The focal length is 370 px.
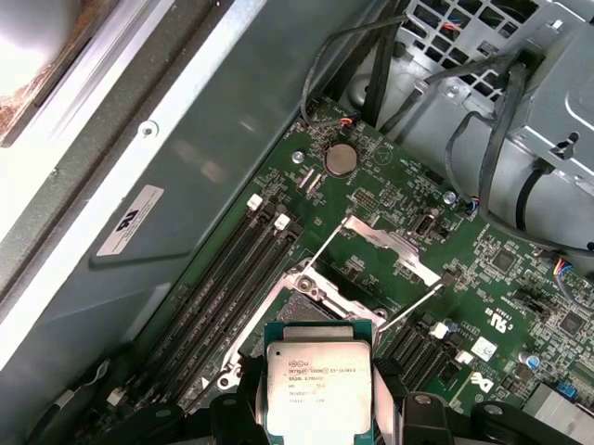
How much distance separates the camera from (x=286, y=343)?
0.145 meters

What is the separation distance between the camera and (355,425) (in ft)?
0.473

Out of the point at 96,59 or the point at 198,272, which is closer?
the point at 198,272

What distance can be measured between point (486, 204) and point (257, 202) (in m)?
0.133

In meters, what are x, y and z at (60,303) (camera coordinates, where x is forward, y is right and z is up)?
(0.124, -0.080, -0.026)

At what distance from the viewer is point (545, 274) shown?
0.233 metres

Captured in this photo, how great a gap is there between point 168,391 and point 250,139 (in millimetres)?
170

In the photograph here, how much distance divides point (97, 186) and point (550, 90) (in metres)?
0.178

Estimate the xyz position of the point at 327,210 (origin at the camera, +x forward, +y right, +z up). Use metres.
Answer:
(0.239, 0.019, 0.011)

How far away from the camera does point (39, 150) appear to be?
268mm

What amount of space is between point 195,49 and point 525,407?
0.884 feet

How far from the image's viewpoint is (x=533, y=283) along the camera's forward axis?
0.233 m

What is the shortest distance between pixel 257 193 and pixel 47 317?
14.1cm

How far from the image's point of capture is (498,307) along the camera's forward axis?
23.4cm

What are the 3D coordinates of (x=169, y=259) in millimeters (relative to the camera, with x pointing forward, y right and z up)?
(202, -70, -17)

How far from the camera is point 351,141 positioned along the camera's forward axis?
0.785ft

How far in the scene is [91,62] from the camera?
10.55 inches

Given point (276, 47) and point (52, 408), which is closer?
point (276, 47)

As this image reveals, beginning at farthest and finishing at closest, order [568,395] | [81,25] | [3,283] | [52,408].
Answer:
[81,25]
[568,395]
[52,408]
[3,283]

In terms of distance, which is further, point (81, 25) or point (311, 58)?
point (81, 25)

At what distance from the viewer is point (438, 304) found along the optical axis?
0.770 ft

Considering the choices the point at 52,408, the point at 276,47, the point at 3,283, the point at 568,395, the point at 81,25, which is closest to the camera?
the point at 3,283

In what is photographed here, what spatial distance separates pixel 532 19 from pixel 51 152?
1.020ft
